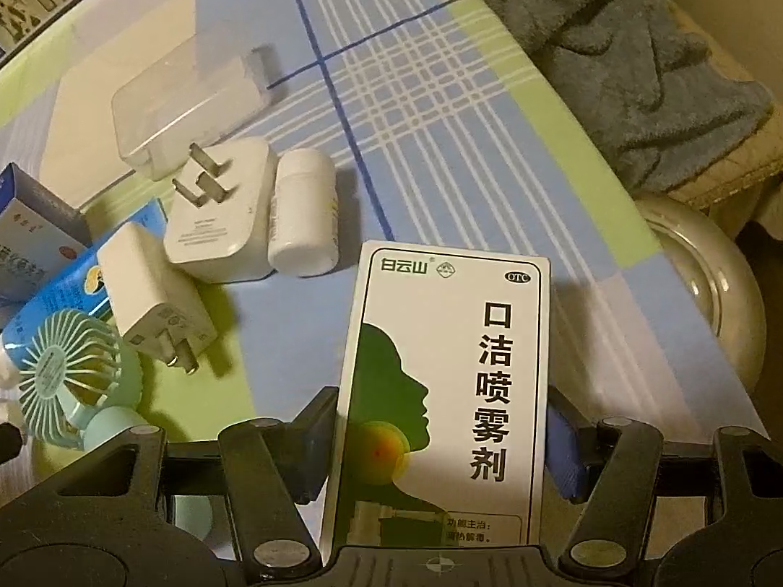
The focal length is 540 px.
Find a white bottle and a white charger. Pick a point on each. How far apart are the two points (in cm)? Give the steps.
White bottle: at (302, 242), depth ~ 20.0 cm
White charger: at (157, 308), depth ~ 18.6 cm
Difference in the image plane ~ 6.2 cm
Depth difference = 20.0 - 18.6 = 1.4 cm
Total distance = sqrt(difference in the image plane**2 + depth difference**2) = sqrt(6.2**2 + 1.4**2) = 6.4 cm
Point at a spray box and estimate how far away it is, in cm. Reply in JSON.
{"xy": [438, 458], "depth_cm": 11.5}
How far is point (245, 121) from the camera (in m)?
0.268
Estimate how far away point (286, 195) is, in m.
0.208
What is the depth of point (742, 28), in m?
0.659
